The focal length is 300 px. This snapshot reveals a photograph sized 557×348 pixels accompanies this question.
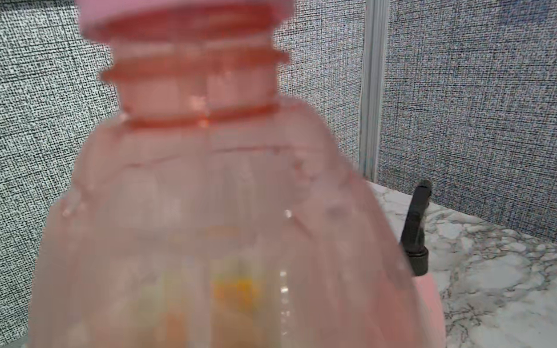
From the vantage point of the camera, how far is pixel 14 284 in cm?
40.8

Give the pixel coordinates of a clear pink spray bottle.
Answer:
(212,229)

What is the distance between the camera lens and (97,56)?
16.84 inches

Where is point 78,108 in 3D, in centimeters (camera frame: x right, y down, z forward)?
(-30.6, -9.5, 42.1)

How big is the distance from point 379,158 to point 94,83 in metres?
0.68

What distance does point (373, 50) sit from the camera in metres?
0.75

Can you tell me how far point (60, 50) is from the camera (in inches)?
15.43

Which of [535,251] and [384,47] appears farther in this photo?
[384,47]

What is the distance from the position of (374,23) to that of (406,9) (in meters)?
0.06

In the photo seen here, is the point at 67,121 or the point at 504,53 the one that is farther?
the point at 504,53

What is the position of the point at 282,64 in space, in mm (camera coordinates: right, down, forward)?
(3, -203, 625)

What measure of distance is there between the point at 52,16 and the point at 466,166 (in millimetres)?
769

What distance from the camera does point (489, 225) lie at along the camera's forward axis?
0.59 meters

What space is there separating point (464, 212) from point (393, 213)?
0.17 meters

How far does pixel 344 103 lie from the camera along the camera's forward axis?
766 millimetres

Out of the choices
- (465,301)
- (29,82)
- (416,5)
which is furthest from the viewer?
(416,5)

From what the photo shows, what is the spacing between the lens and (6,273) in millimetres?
398

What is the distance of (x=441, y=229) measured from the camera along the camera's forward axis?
0.59 metres
